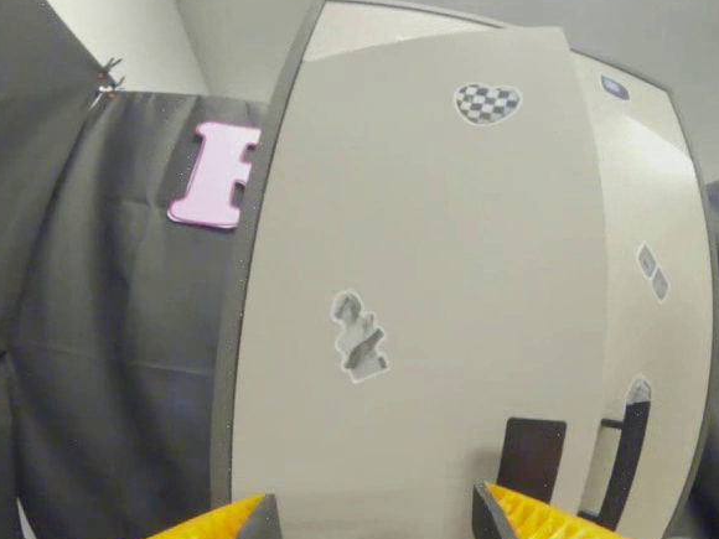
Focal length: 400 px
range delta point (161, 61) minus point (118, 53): 34 cm.
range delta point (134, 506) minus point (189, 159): -24 cm.
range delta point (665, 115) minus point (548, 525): 35 cm.
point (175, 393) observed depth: 72 cm.
